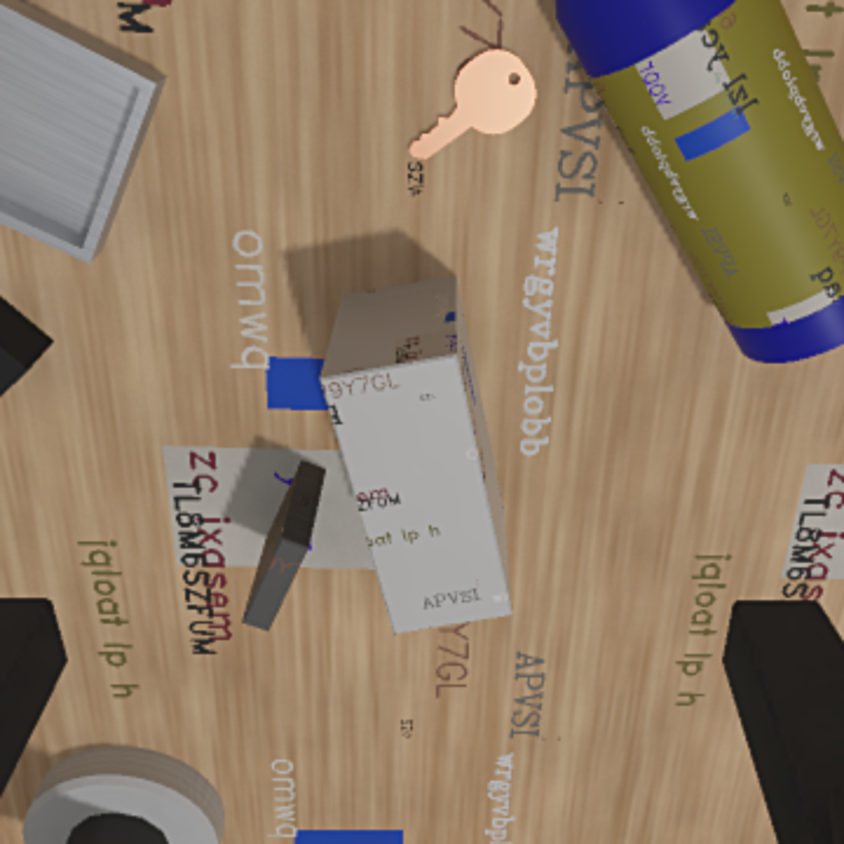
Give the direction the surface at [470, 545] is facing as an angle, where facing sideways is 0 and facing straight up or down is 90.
~90 deg

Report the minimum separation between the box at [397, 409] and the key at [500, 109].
~4.3 centimetres

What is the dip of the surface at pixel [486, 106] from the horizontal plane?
~0 deg

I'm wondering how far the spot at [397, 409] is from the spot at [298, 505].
~8.2 centimetres

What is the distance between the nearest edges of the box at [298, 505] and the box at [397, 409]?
~2.4 centimetres

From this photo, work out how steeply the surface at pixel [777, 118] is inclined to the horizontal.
~21 deg

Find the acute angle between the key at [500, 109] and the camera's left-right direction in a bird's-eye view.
~37 deg

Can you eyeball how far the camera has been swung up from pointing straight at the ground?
~28 deg

